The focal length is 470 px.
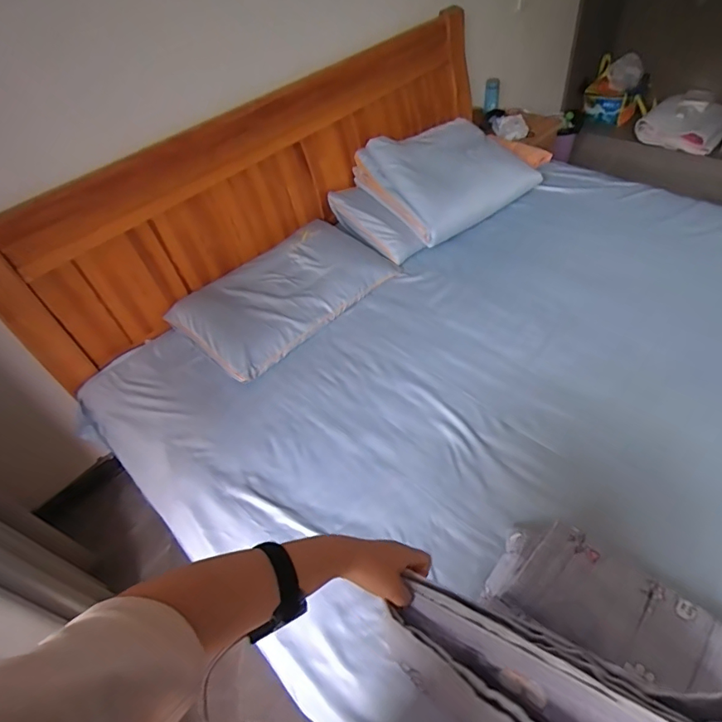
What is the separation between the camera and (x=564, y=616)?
0.785 meters

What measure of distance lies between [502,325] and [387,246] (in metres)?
0.472

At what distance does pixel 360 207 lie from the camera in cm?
163.6

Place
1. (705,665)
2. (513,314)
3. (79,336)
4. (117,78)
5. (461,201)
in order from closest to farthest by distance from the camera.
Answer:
(705,665)
(117,78)
(79,336)
(513,314)
(461,201)

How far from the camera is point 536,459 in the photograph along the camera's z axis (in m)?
1.035

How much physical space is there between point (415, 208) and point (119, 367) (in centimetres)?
102.2

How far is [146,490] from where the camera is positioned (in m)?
1.089

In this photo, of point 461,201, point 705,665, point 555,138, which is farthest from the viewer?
point 555,138

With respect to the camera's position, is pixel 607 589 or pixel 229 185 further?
pixel 229 185

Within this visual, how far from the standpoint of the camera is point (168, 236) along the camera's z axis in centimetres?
131.4

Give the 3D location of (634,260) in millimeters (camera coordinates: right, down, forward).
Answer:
(886, -325, 1512)

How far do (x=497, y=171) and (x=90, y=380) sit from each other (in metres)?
1.438

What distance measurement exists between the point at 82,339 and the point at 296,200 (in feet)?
2.545

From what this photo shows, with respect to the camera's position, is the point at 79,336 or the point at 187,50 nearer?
the point at 187,50

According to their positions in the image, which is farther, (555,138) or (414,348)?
(555,138)

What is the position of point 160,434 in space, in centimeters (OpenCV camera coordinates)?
(-49.7, 18.3, 116.3)

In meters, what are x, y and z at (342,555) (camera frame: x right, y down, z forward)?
(-0.020, 0.213, 0.510)

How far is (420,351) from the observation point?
1.326 m

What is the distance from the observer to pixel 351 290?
4.715 ft

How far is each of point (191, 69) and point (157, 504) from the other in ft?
3.288

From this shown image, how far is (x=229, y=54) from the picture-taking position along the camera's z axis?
1181 mm

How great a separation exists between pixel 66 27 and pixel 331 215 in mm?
1070

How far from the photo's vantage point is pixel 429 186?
152.5cm
